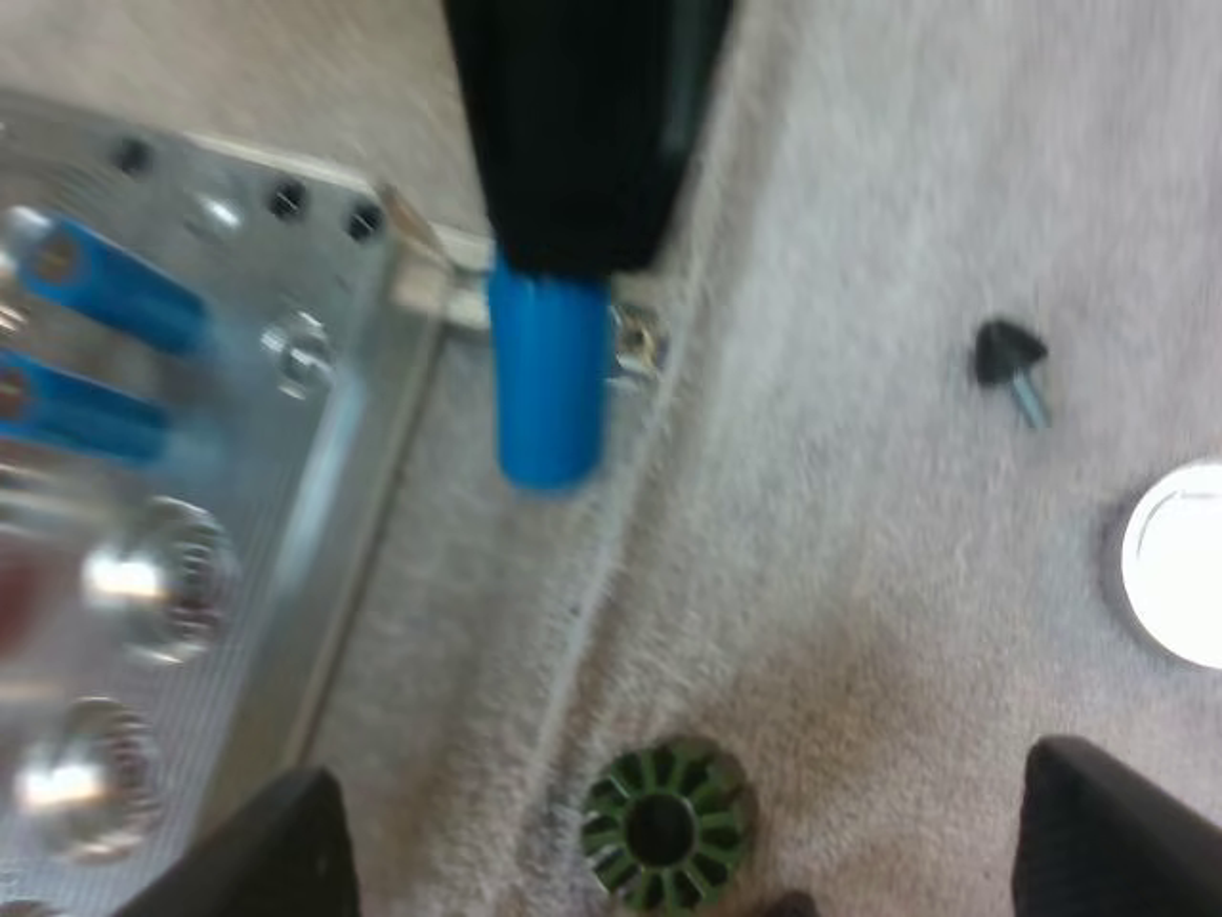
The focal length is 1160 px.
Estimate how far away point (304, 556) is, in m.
0.295
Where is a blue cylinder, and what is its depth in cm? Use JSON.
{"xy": [73, 268], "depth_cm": 25.5}
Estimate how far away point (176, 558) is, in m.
0.296
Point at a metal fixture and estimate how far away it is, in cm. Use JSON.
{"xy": [669, 822], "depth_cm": 28.5}
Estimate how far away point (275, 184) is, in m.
0.299
